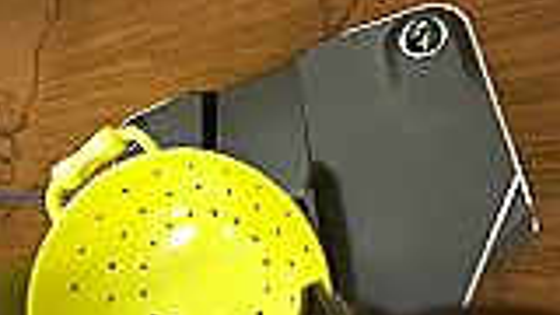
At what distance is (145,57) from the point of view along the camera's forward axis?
0.91 m

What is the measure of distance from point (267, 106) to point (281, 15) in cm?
33.9

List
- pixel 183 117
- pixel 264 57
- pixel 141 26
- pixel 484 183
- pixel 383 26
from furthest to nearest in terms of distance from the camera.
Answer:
pixel 141 26 → pixel 264 57 → pixel 183 117 → pixel 383 26 → pixel 484 183

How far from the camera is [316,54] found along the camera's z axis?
480mm

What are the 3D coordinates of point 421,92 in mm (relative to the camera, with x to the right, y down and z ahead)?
(178, -82, 400)

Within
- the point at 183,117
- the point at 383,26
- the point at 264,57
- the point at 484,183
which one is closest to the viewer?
the point at 484,183

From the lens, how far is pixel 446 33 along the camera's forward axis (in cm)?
39.7

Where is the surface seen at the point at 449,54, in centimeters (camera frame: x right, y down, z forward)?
(20.9, -12.8, 39.3)

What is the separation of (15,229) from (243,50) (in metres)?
0.95

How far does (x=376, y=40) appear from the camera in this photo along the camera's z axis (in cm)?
44.1

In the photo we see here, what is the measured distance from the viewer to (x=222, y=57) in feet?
2.68

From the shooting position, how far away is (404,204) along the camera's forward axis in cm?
38.3

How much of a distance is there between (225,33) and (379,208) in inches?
24.97

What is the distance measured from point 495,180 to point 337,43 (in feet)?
0.89

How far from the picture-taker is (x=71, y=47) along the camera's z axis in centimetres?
97.5

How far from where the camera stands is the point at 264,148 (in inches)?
20.59

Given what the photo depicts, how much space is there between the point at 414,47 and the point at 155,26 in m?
0.76

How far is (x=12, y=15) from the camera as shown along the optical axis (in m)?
1.15

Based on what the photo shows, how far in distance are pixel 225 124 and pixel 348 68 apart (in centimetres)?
24.7

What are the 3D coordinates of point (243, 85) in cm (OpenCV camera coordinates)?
(-6.9, -13.6, 59.6)

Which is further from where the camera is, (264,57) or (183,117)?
(264,57)

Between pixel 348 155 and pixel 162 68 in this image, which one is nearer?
pixel 348 155

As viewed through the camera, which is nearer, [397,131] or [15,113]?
[397,131]
